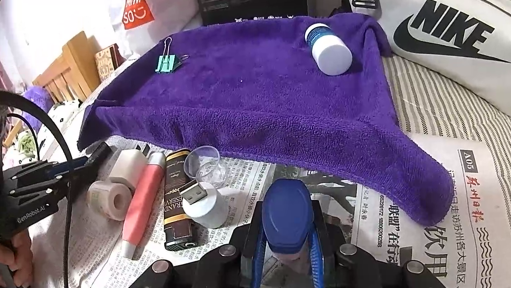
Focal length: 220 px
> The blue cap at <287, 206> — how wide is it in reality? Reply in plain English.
I'd put it at 23 mm.
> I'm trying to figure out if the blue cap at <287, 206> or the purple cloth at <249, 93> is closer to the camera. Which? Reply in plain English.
I'd say the blue cap.
